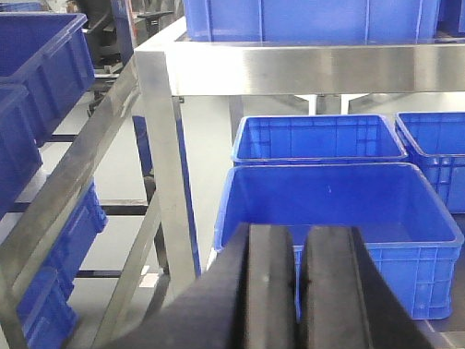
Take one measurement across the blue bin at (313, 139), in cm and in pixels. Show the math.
True size ≈ 42.2 cm
Endpoints: (235, 141), (397, 138)
Apparent size = √((397 - 235)² + (141 - 138)²) = 162 px
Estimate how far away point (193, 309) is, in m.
0.078
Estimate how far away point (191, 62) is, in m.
0.552
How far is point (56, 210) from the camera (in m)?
0.769
